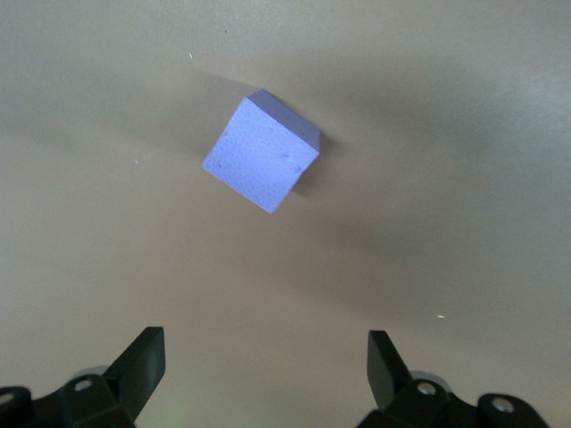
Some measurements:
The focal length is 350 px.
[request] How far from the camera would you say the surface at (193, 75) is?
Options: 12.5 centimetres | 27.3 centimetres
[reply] 27.3 centimetres
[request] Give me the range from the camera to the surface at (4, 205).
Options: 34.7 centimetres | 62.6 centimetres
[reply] 34.7 centimetres
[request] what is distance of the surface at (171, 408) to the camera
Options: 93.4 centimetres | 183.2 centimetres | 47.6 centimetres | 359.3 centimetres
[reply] 47.6 centimetres
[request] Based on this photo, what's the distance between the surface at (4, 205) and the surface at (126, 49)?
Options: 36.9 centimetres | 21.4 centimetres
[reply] 21.4 centimetres
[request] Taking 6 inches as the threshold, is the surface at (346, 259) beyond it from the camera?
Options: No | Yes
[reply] Yes
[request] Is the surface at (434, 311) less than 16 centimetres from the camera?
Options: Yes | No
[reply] No
